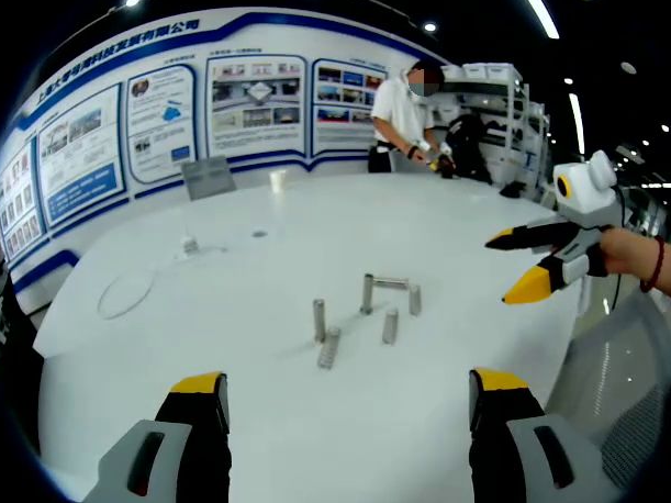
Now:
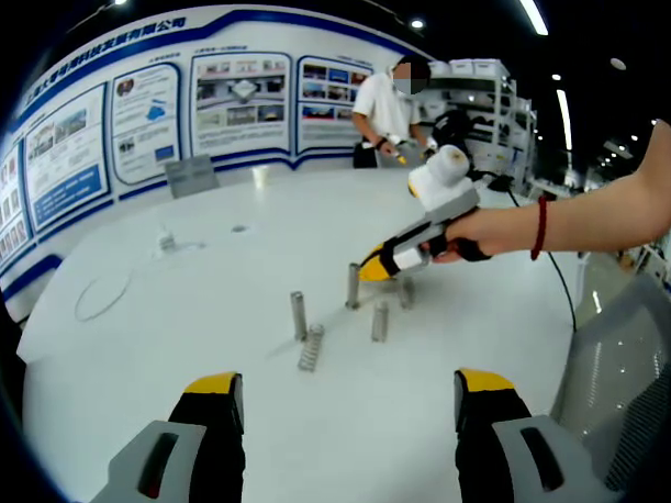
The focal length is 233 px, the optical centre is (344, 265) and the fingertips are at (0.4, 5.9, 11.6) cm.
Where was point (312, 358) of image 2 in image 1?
[330, 357]
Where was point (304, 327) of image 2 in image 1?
[324, 330]
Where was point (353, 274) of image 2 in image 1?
[367, 282]
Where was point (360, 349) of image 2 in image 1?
[373, 351]
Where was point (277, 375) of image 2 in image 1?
[296, 373]
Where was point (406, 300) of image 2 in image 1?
[415, 306]
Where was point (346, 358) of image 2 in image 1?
[360, 359]
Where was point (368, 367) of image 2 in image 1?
[380, 367]
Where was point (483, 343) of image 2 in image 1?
[484, 345]
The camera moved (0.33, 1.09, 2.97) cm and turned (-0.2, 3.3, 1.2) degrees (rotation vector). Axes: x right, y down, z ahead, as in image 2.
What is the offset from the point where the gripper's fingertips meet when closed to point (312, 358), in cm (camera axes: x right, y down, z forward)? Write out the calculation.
In image 1: (330, 357)
Lens distortion: small
Without the rotation = (330, 357) rotated by (0.2, -3.3, -1.2) degrees = (318, 357)
Shift in x = 318 - 312 = 6 px, too small to triangulate
Depth ≈ 21.1 cm
Right of the camera ≈ -3.1 cm
Down from the camera ≈ 9.0 cm
From the fingertips = (right, down, depth) - fingertips = (-3.1, 9.0, 21.1) - (0.4, 5.9, 11.6) = (-3.5, 3.1, 9.5) cm
If I closed now, would that point be between the fingertips? no
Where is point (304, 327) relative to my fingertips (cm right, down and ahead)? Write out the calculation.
In image 1: (324, 330)
Lens distortion: small
Without the rotation = (324, 330) rotated by (0.2, -3.3, -1.2) degrees = (312, 330)
Shift in x = 312 - 304 = 8 px, too small to triangulate
Depth ≈ 22.4 cm
Right of the camera ≈ -4.0 cm
Down from the camera ≈ 6.2 cm
From the fingertips = (right, down, depth) - fingertips = (-4.0, 6.2, 22.4) - (0.4, 5.9, 11.6) = (-4.4, 0.3, 10.8) cm
If I closed now, would that point be between the fingertips? no
